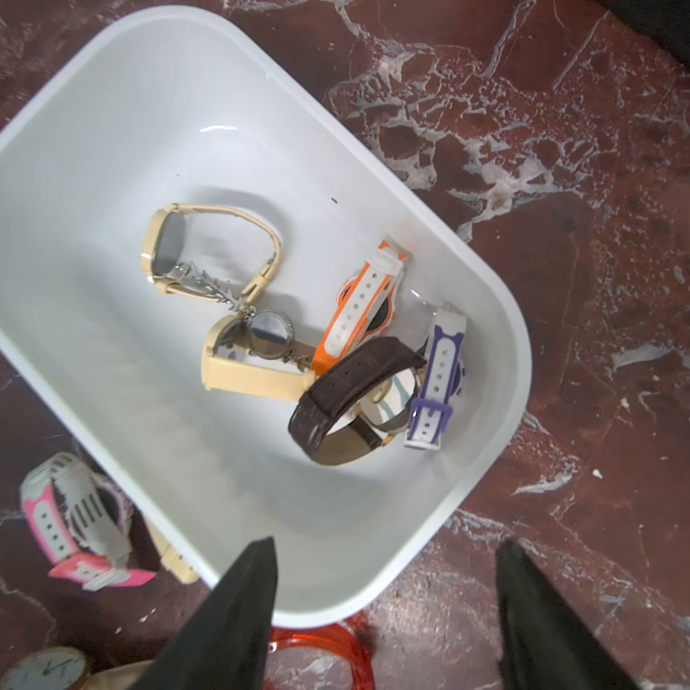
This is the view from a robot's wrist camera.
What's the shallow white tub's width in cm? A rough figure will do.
That'd be about 16 cm.
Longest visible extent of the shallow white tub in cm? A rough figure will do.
25 cm end to end.
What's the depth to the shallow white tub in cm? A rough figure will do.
Around 18 cm.
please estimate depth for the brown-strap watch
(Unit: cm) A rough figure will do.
The camera is 17 cm from the brown-strap watch.
